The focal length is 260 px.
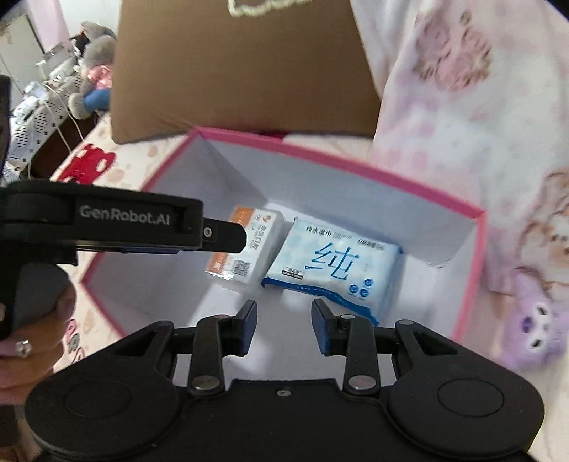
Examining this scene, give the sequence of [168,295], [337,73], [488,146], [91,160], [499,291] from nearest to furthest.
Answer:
[488,146] < [499,291] < [337,73] < [168,295] < [91,160]

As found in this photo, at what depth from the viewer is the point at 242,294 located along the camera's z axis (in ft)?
0.901

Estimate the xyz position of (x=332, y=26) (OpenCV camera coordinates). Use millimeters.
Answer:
(51, -232, 203)

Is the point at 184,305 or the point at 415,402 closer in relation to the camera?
the point at 415,402

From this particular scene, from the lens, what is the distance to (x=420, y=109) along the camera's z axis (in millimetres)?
185

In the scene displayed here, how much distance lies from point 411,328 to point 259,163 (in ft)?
0.714

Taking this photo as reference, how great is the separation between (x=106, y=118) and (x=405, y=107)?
0.766 metres

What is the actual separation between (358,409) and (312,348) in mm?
196

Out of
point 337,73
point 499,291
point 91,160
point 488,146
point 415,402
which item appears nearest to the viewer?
point 415,402

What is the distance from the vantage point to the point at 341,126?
0.309m

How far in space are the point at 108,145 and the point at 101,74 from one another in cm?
53.1

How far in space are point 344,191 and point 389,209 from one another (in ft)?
0.140

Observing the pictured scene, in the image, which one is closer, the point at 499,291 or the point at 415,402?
the point at 415,402

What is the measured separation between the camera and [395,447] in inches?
1.45

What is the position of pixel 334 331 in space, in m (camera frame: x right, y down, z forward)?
(0.020, 0.033, 0.097)

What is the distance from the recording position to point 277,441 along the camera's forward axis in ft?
0.133

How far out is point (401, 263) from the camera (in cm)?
25.0

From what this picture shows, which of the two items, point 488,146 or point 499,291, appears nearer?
point 488,146

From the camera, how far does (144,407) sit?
44 millimetres

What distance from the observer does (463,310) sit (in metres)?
0.128

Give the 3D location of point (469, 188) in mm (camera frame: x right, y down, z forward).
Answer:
(147, -46, 169)

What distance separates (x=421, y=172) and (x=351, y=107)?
13.5 cm

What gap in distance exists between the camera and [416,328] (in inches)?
3.31
